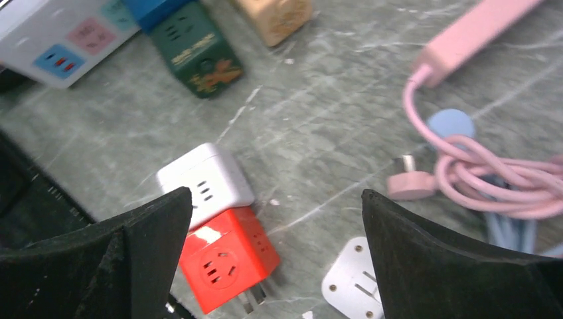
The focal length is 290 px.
[request] If the white power strip at 206,171 slid into the white socket strip at 350,292, which way would the white socket strip at 350,292 get knocked from the camera's view, left or right?
A. right
B. left
[reply] A
[request] Which direction, left or right as seen in the image, should the white power strip at 206,171 be nudged to get it closer to the white socket strip at 350,292?
A. right
B. left
[reply] A
[request] Picture a shutter sliding down over the image from the top. Which gets covered first: the white power strip at 206,171 or the white socket strip at 350,292?
A. the white power strip
B. the white socket strip
[reply] A
